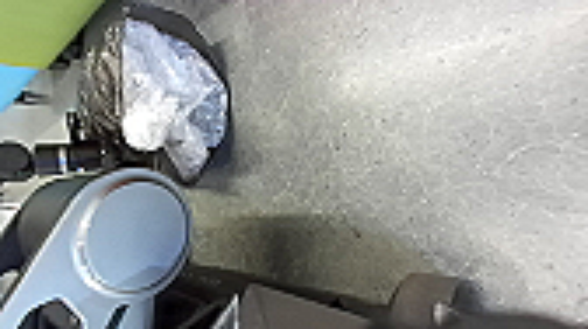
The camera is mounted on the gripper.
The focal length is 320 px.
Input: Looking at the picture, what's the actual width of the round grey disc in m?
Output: It measures about 0.095 meters.
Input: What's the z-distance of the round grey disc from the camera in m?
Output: Maybe 0.316 meters.
